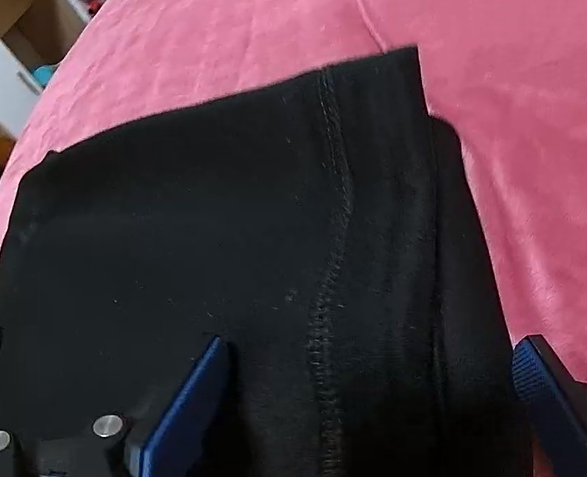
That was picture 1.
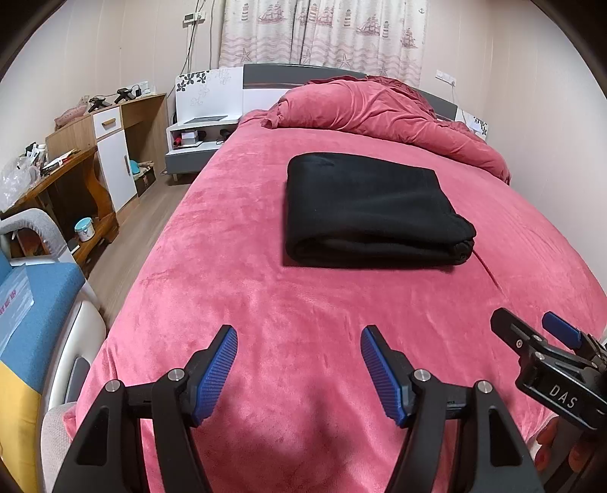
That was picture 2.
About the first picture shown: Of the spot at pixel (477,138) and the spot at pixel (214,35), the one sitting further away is the spot at pixel (214,35).
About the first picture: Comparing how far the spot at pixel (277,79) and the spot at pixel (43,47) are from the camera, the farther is the spot at pixel (43,47).
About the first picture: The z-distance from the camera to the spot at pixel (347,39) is 28 cm.
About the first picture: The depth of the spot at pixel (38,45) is 194 cm.
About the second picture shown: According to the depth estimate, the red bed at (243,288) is 27 cm from the camera.
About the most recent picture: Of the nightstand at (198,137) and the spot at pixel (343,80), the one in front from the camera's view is the spot at pixel (343,80).
